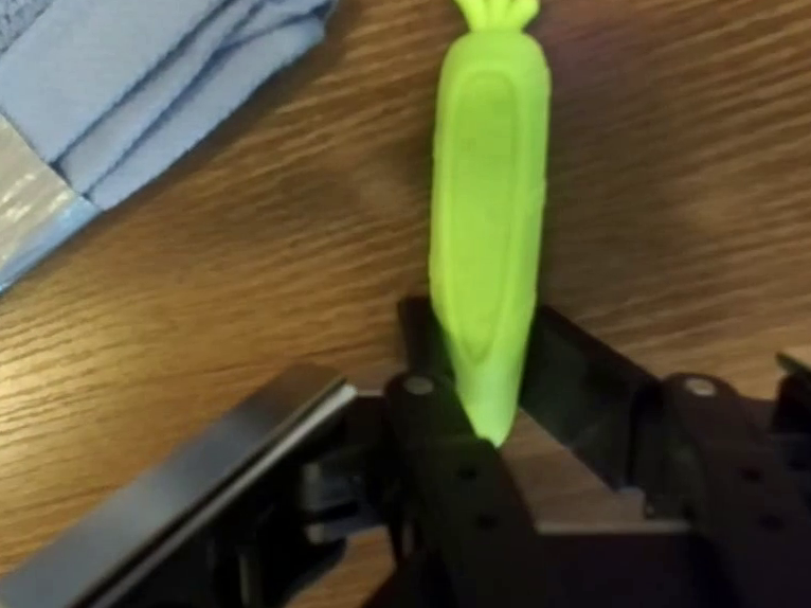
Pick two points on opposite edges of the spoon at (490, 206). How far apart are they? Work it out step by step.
Real span ≈ 2.0 cm
Edge pixels: (431, 203), (543, 209)
Span in pixels = √((543 - 431)² + (209 - 203)²) = 112 px
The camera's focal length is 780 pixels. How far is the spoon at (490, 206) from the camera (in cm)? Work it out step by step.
Distance = focal length × real span / span in pixels = 780 × 2.0 / 112 = 13.9 cm
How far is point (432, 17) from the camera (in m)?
0.144
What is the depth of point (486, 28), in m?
0.137
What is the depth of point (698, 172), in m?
0.146
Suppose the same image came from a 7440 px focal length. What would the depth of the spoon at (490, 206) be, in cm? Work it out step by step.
Distance = focal length × real span / span in pixels = 7440 × 2.0 / 112 = 132.9 cm
